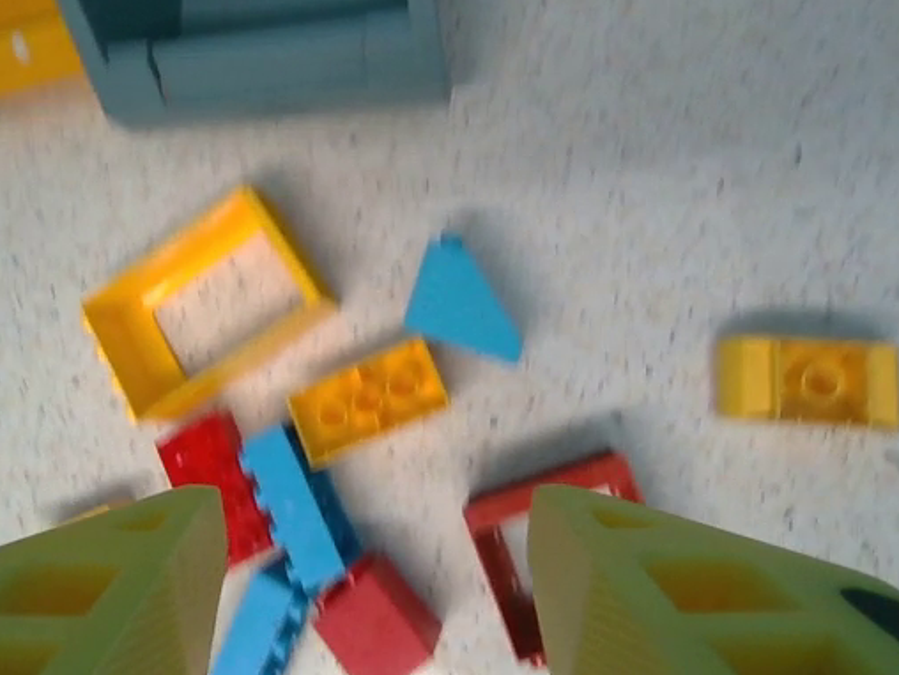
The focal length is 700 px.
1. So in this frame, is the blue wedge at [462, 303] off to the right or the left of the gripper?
right
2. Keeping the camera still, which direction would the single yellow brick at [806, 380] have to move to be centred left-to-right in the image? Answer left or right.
left
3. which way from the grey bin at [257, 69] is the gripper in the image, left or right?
right
